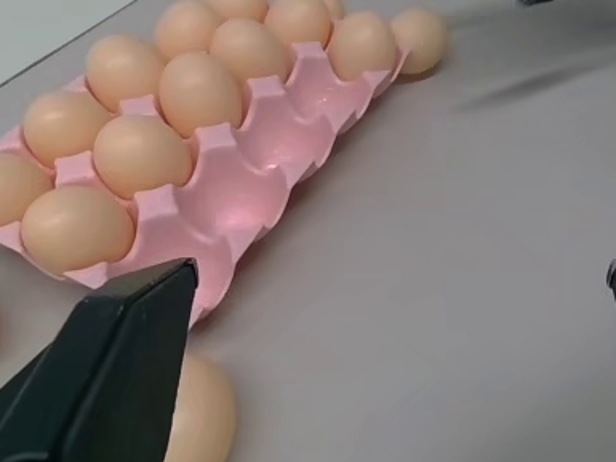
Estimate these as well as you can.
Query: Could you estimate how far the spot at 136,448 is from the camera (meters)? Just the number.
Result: 0.076
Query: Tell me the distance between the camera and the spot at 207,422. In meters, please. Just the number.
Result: 0.203
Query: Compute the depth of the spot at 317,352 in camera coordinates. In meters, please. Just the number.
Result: 0.255
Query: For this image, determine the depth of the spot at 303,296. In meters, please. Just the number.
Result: 0.274
